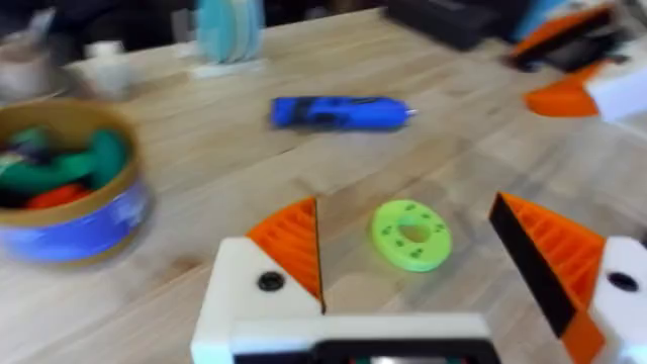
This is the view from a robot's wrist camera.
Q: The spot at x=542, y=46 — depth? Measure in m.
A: 0.367 meters
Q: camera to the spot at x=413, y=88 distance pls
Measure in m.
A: 0.674 meters
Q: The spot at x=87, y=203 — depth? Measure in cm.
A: 26.9 centimeters
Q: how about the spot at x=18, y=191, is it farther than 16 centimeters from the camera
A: yep
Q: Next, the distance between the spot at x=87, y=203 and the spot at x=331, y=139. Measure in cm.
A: 32.5 centimeters
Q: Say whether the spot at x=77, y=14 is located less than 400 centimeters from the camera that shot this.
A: yep
